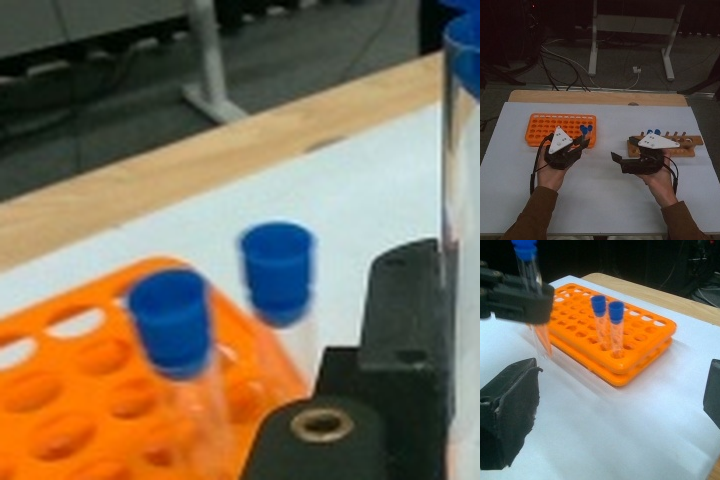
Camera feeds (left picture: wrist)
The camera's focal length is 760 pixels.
Does the point at (177, 71) appear closer to the camera than the point at (334, 243) in this picture? True or false?
false

Range to the point at (394, 362)? Tell me briefly.
The depth at the point at (394, 362) is 0.07 metres.

From the viewpoint of this shot, is the point at (15, 96) under 1.1 metres away? True or false?
false

Quick sanity check: the point at (327, 29) more than 4 metres out from the camera? True or false?
false

Give me the range from the camera to the point at (271, 64). Tell me briefly.
The depth of the point at (271, 64) is 2.19 metres.

How far does the camera sit from the point at (355, 474)? Use a full sentence.
Relative to the camera, the point at (355, 474) sits at a depth of 0.06 metres.

